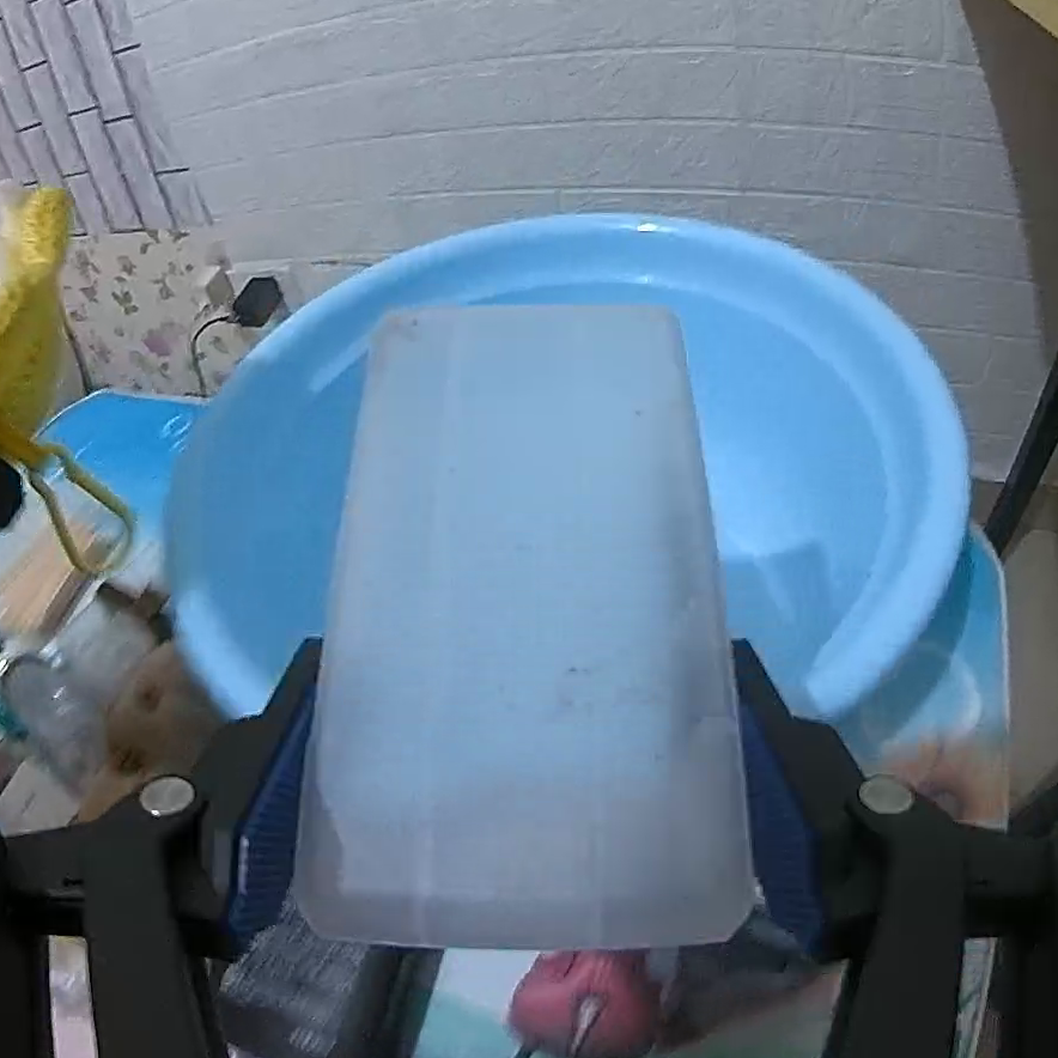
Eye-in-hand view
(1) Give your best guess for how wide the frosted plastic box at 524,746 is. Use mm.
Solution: 59
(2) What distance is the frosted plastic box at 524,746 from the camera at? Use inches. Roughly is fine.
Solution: 4
